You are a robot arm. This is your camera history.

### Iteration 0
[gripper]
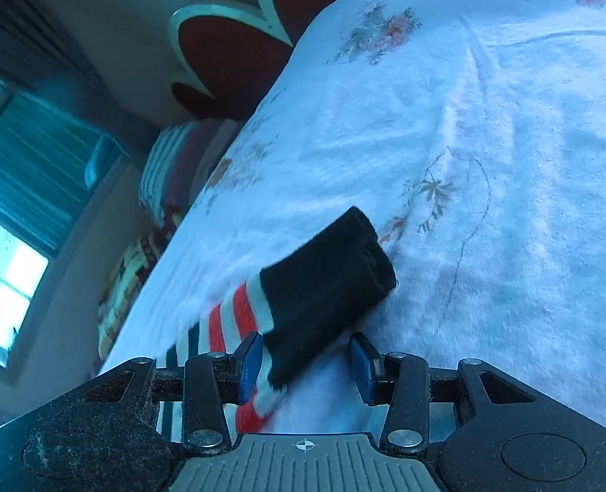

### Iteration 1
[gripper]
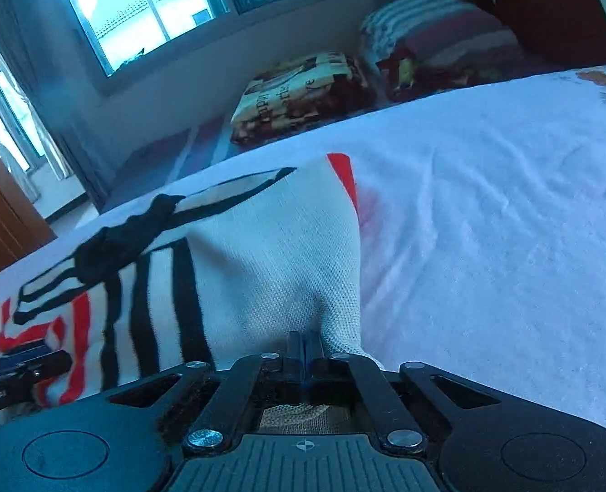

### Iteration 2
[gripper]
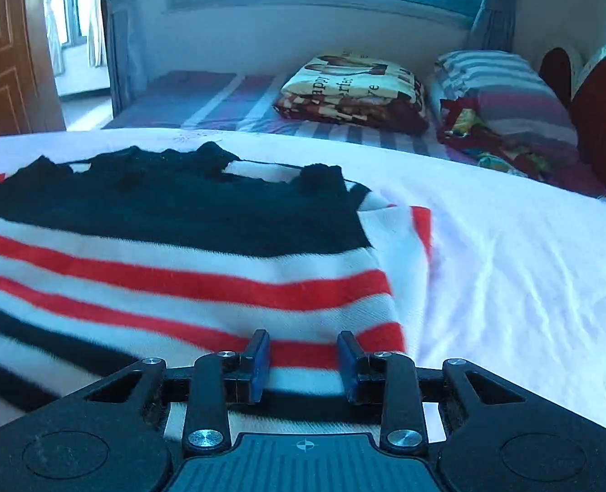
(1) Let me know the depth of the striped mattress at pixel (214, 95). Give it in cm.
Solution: 125.8 cm.
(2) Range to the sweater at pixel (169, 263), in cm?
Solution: The depth is 18.2 cm.
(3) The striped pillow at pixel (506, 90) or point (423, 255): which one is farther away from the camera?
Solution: The striped pillow at pixel (506, 90) is farther.
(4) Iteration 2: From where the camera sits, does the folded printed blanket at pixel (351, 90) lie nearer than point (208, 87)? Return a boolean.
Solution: True
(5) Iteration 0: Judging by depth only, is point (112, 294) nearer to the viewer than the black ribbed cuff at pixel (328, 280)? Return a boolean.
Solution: False
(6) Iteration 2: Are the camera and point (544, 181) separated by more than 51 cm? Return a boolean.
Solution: True
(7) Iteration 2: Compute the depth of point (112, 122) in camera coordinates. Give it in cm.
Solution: Looks like 107.8 cm.
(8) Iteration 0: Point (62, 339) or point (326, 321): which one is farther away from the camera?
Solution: Looks like point (62, 339).
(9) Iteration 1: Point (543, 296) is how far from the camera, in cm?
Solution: 13.7 cm or so.
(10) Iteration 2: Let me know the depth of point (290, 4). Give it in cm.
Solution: Depth: 131.0 cm.
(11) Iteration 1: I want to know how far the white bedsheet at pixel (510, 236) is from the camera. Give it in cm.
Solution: 17.0 cm, roughly.
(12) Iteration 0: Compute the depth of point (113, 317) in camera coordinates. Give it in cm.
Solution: Around 111.4 cm.
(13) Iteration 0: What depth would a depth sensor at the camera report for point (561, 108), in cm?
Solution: Around 11.3 cm.
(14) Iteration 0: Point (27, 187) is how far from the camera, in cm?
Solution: The camera is 141.8 cm from point (27, 187).
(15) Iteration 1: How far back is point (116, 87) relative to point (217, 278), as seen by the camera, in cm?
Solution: My estimate is 123.2 cm.
